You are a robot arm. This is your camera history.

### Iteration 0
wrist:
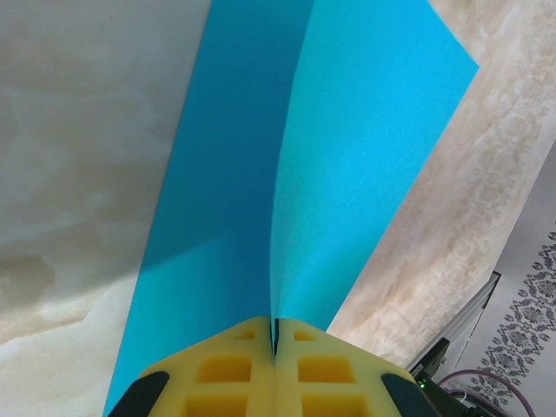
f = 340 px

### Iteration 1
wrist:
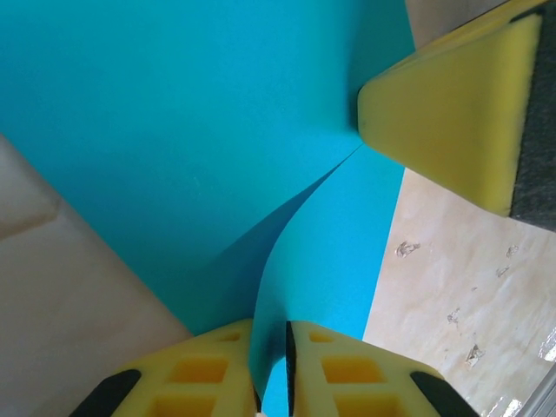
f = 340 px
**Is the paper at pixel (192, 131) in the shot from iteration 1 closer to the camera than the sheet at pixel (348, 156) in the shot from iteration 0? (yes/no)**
yes

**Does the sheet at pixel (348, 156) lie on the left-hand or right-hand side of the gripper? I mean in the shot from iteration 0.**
right

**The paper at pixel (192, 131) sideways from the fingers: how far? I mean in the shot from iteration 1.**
left by 2 cm

